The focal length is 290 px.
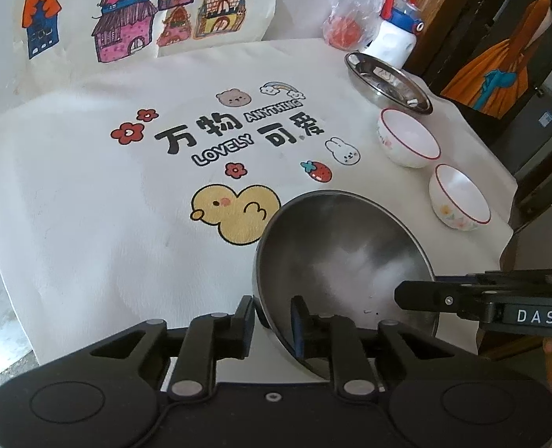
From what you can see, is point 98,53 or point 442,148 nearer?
point 98,53

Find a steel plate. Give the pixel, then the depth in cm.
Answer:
[388,80], 45.0 cm

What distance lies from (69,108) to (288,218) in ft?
0.83

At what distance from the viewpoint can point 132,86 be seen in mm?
271

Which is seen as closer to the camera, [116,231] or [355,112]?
[116,231]

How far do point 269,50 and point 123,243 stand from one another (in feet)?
1.23

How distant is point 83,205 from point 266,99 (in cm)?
23.1

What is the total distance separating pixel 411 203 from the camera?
0.30 metres

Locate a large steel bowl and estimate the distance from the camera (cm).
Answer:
(344, 260), 19.6 cm

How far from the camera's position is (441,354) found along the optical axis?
0.07 meters

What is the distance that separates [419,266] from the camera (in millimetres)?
187

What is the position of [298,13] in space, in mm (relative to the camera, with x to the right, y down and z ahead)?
(42, -381, 429)

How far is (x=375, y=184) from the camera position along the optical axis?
29.6 cm

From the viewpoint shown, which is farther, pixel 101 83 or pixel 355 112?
pixel 355 112

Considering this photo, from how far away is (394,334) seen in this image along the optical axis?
0.08m

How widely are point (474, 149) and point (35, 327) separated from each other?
0.66 metres

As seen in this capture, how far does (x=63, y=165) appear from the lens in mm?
197

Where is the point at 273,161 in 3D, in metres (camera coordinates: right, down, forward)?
(-0.002, -0.057, 0.267)

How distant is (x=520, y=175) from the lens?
1.78m
